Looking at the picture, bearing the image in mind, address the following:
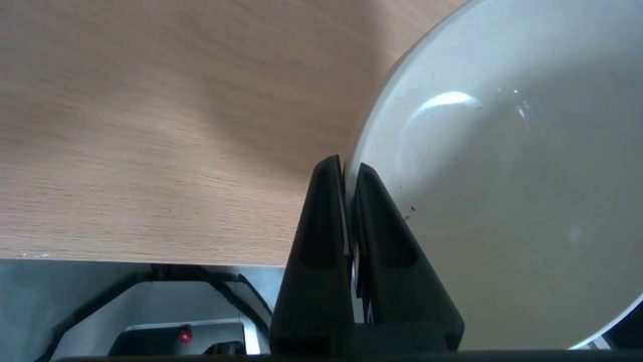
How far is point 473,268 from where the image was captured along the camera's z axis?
16.3cm

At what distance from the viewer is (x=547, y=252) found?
158mm

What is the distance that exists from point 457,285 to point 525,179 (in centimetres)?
6.4

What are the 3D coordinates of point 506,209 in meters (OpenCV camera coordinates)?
(0.097, 0.013, 0.166)

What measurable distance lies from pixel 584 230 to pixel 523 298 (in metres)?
0.043

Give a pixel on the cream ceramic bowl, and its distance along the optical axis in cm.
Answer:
[503, 181], 16.6 cm

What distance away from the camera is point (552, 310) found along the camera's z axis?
14.6 cm

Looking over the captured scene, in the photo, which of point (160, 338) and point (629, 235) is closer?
point (629, 235)

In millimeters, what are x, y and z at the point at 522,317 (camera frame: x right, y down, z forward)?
(94, 61, 148)

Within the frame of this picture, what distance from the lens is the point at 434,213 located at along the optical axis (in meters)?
0.167

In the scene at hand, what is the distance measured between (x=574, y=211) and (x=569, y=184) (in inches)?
0.52

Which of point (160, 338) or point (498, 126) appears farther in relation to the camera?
point (160, 338)

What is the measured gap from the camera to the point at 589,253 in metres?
0.149

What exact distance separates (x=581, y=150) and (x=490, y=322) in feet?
0.300

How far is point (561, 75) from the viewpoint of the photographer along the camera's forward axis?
14.2cm

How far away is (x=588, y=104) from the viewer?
0.144m

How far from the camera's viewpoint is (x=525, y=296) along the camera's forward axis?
6.01 inches
